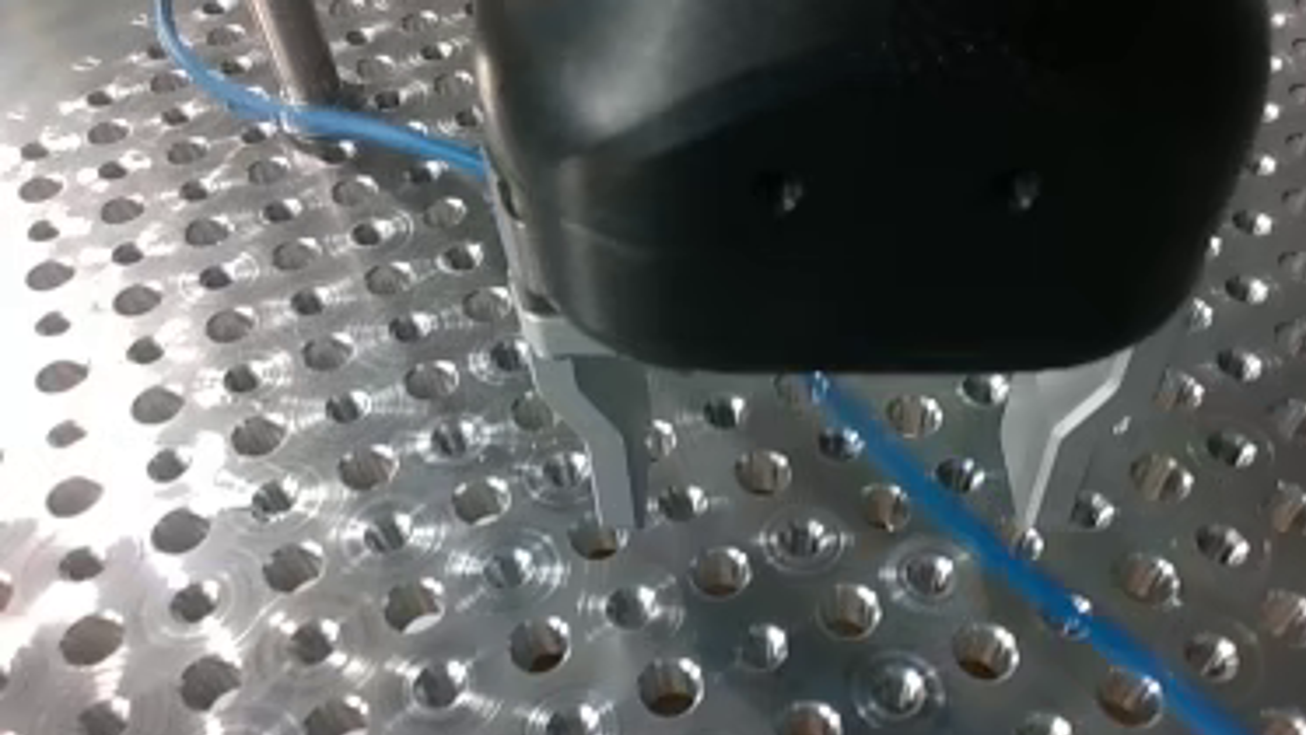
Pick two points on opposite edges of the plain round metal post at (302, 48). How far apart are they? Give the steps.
Physical span ≈ 1.1 cm
Edges: (275, 58), (328, 39)
Span in pixels = √((328 − 275)² + (58 − 39)²) = 56 px
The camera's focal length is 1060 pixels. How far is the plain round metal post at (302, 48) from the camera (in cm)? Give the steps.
Distance = focal length × physical span / span in pixels = 1060 × 1.1 / 56 = 20.8 cm
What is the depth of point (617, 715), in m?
0.146
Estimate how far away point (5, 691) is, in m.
0.149
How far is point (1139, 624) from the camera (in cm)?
15.5
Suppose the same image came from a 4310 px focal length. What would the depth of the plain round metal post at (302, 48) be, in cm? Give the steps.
Distance = focal length × physical span / span in pixels = 4310 × 1.1 / 56 = 84.7 cm
